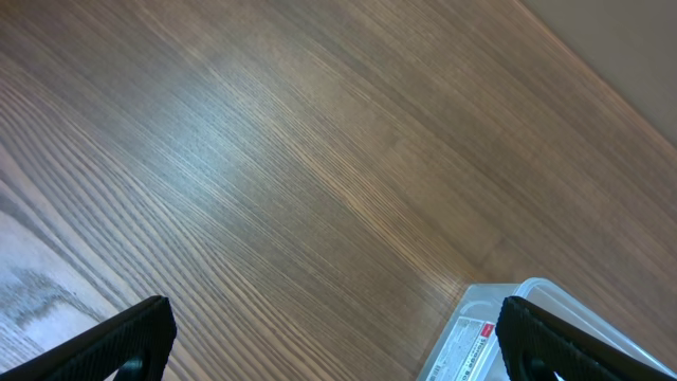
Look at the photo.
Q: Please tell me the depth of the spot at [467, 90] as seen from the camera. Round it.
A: 17 in
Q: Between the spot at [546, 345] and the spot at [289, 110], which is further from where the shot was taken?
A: The spot at [289, 110]
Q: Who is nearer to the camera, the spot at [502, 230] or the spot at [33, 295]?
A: The spot at [33, 295]
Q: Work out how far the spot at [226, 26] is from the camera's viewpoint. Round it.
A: 15 in
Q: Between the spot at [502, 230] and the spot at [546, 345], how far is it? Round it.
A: 14 in
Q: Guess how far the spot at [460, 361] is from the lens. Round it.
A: 12 in
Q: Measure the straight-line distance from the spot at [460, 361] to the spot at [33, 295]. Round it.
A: 15 in
